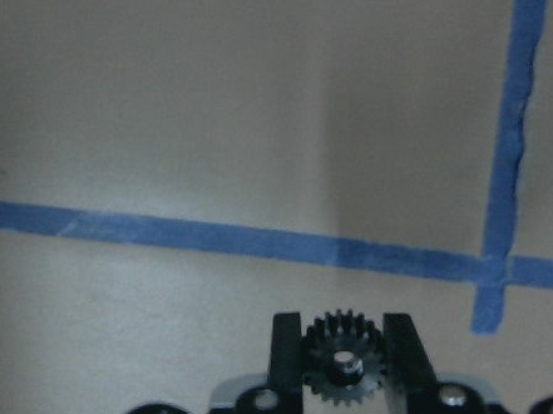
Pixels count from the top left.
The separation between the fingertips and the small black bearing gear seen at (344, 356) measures 1.7 cm.
